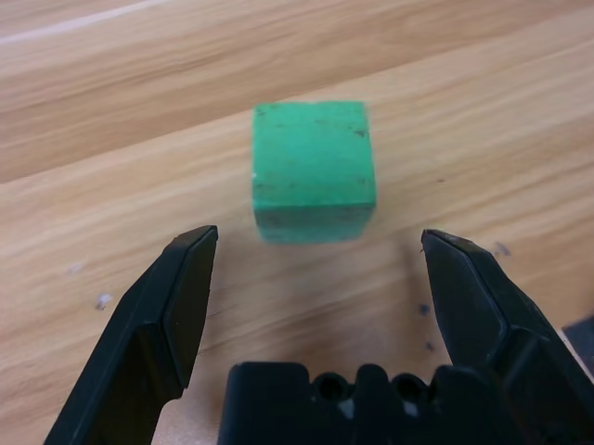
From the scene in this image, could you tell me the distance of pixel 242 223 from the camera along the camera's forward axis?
0.160m

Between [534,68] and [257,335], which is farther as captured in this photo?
[534,68]

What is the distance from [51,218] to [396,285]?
0.502 feet

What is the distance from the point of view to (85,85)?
189mm

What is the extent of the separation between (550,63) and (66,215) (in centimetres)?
24.5

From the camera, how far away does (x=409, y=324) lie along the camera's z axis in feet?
0.468

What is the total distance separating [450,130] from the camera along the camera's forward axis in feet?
0.568

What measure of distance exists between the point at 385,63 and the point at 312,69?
0.038 metres

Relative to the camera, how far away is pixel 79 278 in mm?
152

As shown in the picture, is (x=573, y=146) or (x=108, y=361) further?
(x=573, y=146)

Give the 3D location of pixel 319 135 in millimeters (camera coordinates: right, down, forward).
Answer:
(7, -29, 120)

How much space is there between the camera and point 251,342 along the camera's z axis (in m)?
0.142

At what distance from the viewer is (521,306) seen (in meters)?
0.080

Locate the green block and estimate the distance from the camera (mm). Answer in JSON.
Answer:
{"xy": [314, 168], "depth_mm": 116}

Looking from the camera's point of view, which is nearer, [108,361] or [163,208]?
[108,361]

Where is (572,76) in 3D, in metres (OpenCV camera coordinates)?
(0.135, -0.073, 0.181)

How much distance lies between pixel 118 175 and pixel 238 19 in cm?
10.9

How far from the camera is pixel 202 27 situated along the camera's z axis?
7.91 inches
